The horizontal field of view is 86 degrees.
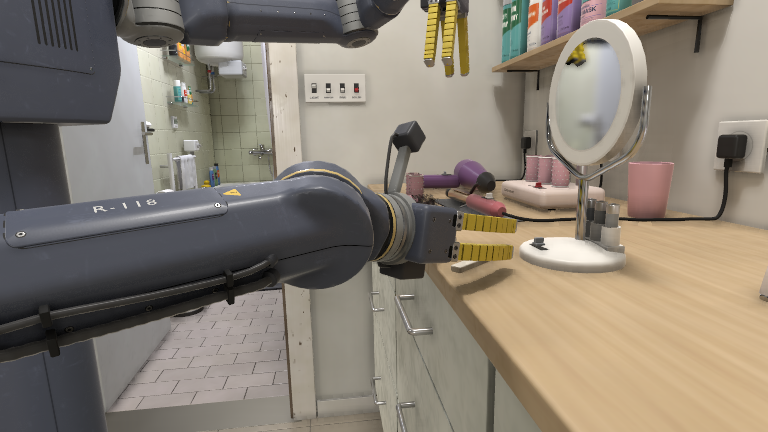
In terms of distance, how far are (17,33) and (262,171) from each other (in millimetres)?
3444

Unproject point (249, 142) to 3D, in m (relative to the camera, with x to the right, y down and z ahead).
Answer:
(-1.240, -0.678, 3.812)

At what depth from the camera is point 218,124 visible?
3.749 meters

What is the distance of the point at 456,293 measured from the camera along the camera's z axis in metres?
0.425

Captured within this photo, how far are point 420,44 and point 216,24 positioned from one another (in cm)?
77.5

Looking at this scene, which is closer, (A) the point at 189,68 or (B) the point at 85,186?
(B) the point at 85,186

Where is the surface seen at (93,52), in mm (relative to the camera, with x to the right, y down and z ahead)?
(-421, -237, 599)

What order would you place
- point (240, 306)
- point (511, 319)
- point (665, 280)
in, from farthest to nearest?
point (240, 306), point (665, 280), point (511, 319)

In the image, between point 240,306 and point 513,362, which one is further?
point 240,306

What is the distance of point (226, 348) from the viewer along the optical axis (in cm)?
210.1

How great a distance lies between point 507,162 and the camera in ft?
4.882

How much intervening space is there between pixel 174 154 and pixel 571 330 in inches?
117.80

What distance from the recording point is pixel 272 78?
52.05 inches

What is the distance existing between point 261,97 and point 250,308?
204.0 centimetres

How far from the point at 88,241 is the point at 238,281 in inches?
3.34

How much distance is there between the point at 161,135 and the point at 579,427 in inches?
114.18

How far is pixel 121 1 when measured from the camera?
63.8 cm

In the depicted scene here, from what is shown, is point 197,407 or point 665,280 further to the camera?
point 197,407

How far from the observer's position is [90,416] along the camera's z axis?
2.127ft

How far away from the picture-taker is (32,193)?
557 mm

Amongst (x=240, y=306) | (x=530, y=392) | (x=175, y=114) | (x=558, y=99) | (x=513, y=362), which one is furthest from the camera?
(x=175, y=114)

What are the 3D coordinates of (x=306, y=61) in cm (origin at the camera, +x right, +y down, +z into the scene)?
(-25.1, -50.1, 133.9)

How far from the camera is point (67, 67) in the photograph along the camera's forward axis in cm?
56.0
